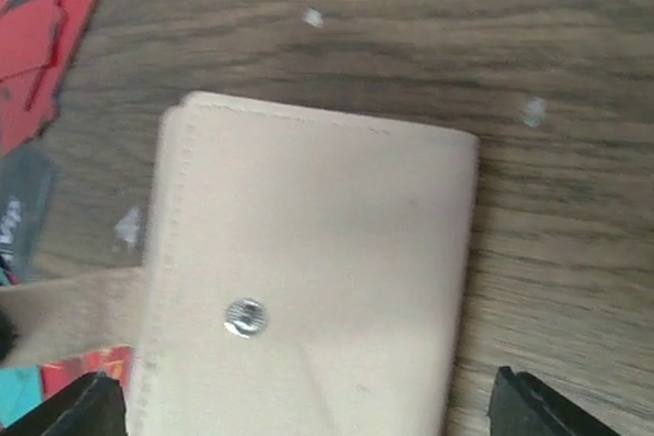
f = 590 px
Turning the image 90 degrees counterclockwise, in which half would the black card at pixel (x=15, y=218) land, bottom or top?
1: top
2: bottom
2
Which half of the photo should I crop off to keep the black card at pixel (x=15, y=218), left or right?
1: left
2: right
2
